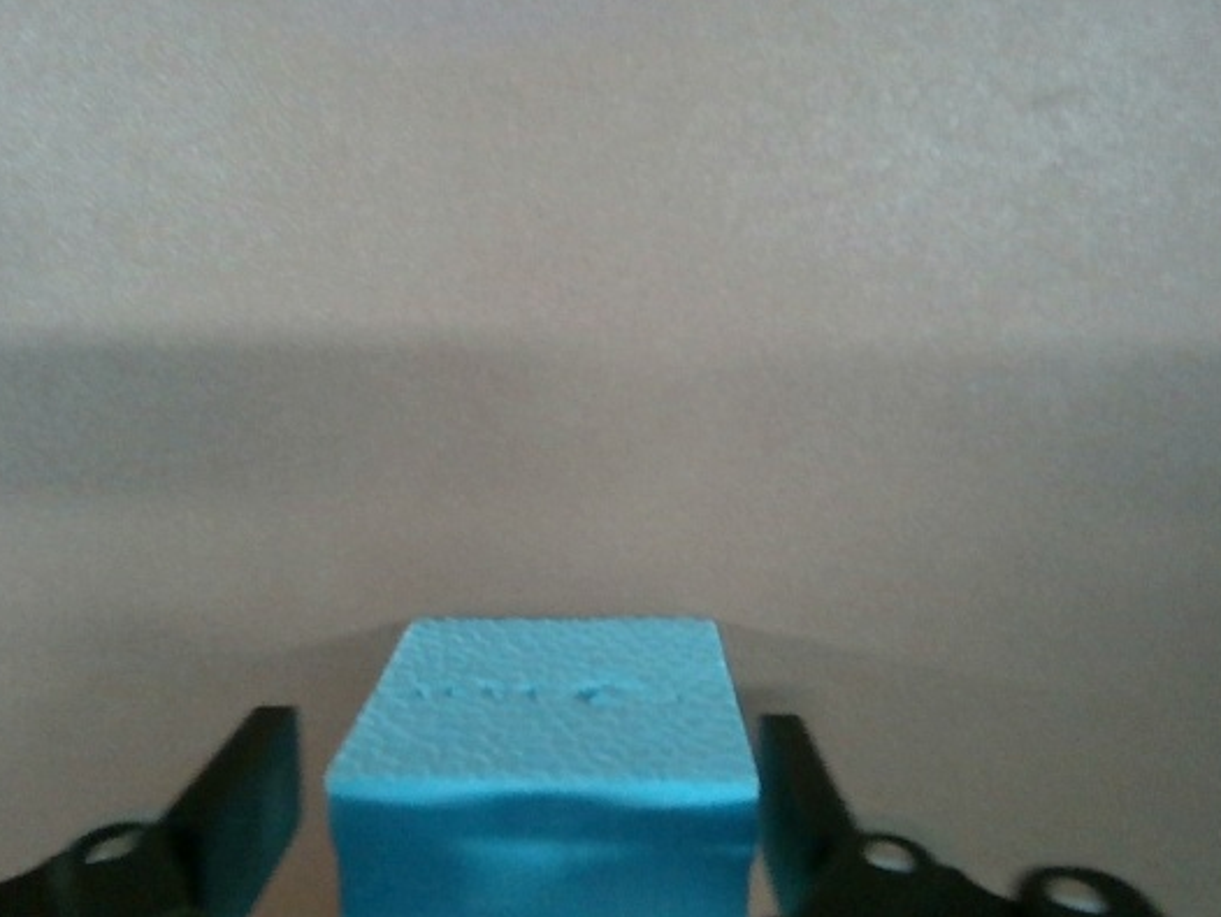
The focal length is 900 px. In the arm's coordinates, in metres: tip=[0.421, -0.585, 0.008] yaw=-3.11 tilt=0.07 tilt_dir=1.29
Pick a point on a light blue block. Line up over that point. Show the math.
Light blue block: at (544, 816)
Where the gripper would land: (528, 770)
Gap right in the image ≈ 0.006 m
Gap up in the image ≈ 0.016 m (measured parallel to the ground, though from here the point appears below the landing spot)
Image right, in the arm's axes = (cos(yaw), sin(yaw)) = (cos(-3.11), sin(-3.11)) = (-1.000, -0.032)
Image up, in the arm's axes = (-sin(yaw), cos(yaw)) = (0.032, -1.000)
Move = gap right × image right + gap up × image up = 0.006 × (-1.000, -0.032) + 0.016 × (0.032, -1.000) = (-0.005, -0.016) m
New position = tip + move = (0.421, -0.585) + (-0.005, -0.016) = (0.416, -0.601) m
Length of the move = √((-0.005)² + (-0.016)²) = 0.017 m
Already lined up (within 0.02 m)? 0.017 < 0.02, so yes
